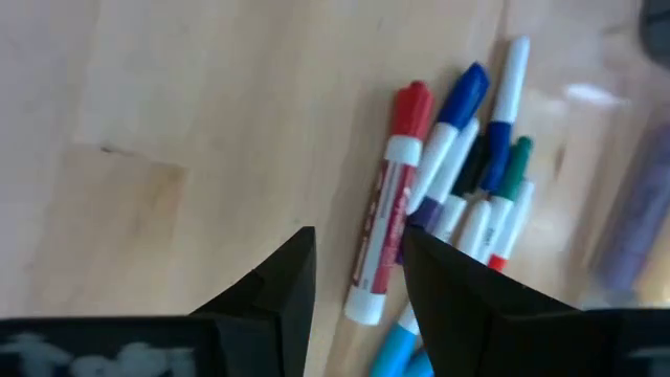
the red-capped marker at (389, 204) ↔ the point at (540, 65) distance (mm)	135
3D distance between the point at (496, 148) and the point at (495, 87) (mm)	37
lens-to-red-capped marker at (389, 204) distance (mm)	162
